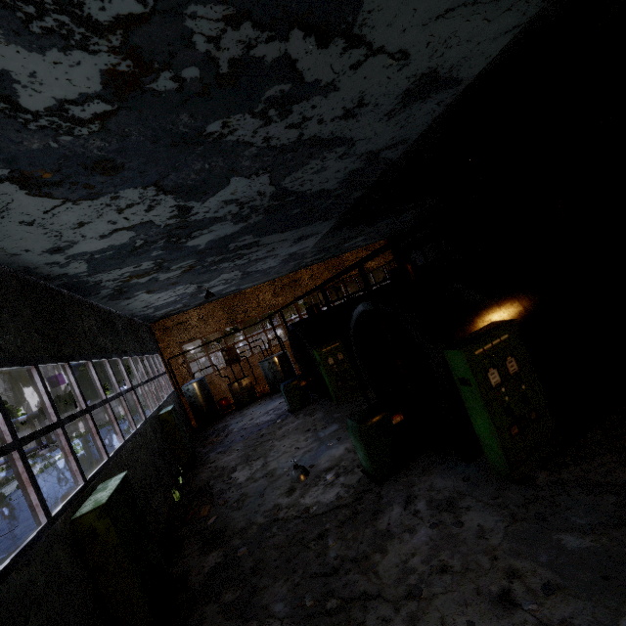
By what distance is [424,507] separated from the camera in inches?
219

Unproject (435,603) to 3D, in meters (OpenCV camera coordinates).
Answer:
(1.54, 3.66, 3.93)

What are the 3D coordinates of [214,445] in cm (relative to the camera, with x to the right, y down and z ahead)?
(-441, 594, 1404)

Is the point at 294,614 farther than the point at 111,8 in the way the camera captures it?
Yes

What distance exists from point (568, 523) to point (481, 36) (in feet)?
23.6

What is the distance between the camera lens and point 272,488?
27.3ft

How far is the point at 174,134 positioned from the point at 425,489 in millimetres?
7266

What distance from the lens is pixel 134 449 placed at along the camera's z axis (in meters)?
8.31

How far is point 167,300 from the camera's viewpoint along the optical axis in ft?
47.6

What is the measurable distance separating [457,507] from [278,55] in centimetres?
708

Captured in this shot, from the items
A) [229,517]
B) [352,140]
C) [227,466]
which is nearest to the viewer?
[352,140]

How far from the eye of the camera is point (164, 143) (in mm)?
4324

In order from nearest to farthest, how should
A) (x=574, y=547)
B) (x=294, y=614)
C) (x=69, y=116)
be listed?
(x=69, y=116) → (x=574, y=547) → (x=294, y=614)

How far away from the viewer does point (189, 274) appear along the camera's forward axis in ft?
37.8

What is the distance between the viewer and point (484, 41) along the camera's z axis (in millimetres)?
4984

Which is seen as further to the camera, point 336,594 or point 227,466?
point 227,466

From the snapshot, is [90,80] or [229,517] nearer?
[90,80]

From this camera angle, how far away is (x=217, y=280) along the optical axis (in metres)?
14.5

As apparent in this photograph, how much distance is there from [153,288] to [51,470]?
25007mm

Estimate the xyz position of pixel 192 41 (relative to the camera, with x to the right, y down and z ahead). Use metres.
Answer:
(-1.19, -2.68, 3.09)

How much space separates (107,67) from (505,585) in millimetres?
7185

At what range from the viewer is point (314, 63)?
400 centimetres

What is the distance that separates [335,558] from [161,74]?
7.16 metres
